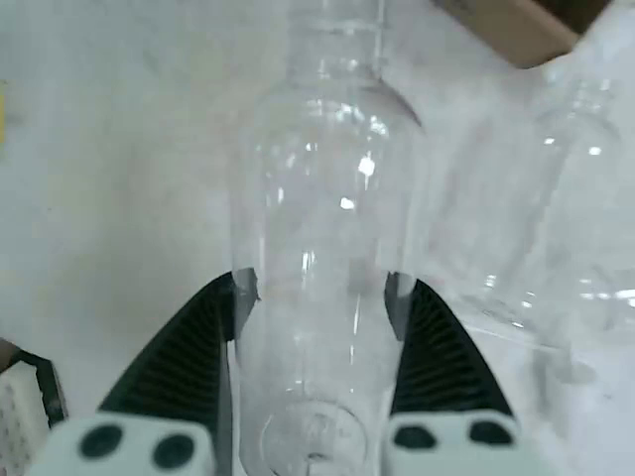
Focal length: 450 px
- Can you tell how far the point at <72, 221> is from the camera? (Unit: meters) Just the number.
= 0.229
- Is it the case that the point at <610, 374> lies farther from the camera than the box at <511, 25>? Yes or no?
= yes
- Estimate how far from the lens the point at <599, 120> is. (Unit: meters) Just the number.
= 0.218
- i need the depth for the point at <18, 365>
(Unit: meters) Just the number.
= 0.242
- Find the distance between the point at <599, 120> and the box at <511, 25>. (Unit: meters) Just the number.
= 0.074
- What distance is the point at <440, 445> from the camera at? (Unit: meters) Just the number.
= 0.062
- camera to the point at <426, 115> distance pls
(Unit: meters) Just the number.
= 0.223
